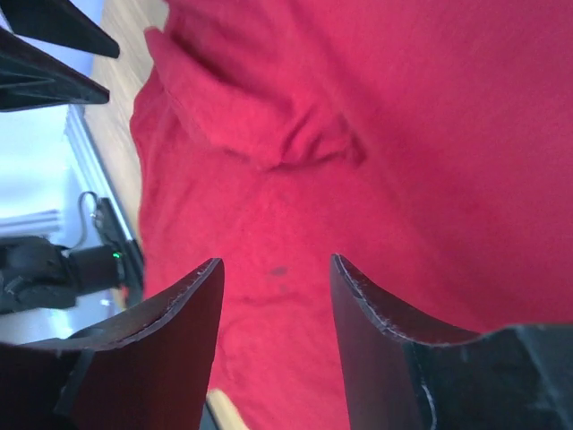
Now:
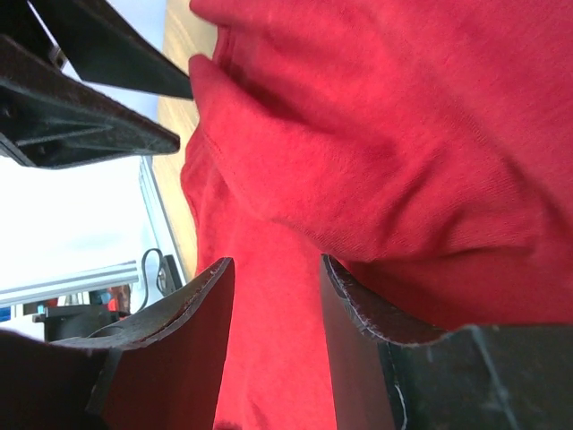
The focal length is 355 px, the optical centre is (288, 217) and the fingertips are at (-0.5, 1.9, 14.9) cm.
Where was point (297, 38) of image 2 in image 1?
[238, 30]
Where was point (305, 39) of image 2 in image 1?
[243, 32]
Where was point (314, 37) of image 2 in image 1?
[249, 31]
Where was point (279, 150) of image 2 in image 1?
[225, 104]
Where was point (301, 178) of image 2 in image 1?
[239, 120]
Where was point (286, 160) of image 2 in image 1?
[230, 110]
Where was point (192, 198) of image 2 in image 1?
[141, 141]
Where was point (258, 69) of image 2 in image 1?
[207, 46]
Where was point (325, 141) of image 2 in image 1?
[254, 98]
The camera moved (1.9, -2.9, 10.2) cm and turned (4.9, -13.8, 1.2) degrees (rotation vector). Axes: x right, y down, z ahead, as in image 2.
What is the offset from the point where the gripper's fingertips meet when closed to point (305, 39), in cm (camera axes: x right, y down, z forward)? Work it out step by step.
In image 1: (243, 32)
Lens distortion: small
With the camera's turn undone = (243, 32) rotated by (-4.9, 13.8, -1.2) degrees = (326, 70)
Parallax in y = 70 - 39 = 31 px
Pixels from centre = 70 - 217 = -147 px
Depth = (focal length * move down - pixels from centre * move ahead) / parallax = (355 * (-2.9) - (-147) * 10.2) / 31 = (-1029.5 - (-1499.4)) / 31 = 469.9 / 31 = 15.2 cm
Right of the camera = (x - centre x) * depth / focal length = (305 - 288) * 15.2 / 355 = 0.7 cm
Down from the camera = (y - centre y) * depth / focal length = (39 - 217) * 15.2 / 355 = -7.6 cm
Offset = (right, down, depth) - fingertips = (0.7, -7.6, 15.2) - (-0.5, 1.9, 14.9) = (1.2, -9.5, 0.3) cm
Is that point where the fingertips would close? no
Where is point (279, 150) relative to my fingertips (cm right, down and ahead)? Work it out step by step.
In image 1: (225, 104)
Lens distortion: small
With the camera's turn undone = (225, 104) rotated by (-4.9, 13.8, -1.2) degrees = (310, 138)
Parallax in x = 310 - 279 = 31 px
Pixels from centre = 310 - 288 = 22 px
Depth = (focal length * move right - pixels from centre * move ahead) / parallax = (355 * 1.9 - 22 * 10.2) / 31 = (674.5 - 224.4) / 31 = 450.1 / 31 = 14.5 cm
Right of the camera = (x - centre x) * depth / focal length = (279 - 288) * 14.5 / 355 = -0.4 cm
Down from the camera = (y - centre y) * depth / focal length = (150 - 217) * 14.5 / 355 = -2.7 cm
Offset = (right, down, depth) - fingertips = (-0.4, -2.7, 14.5) - (-0.5, 1.9, 14.9) = (0.1, -4.6, -0.4) cm
Is that point where the fingertips would close? no
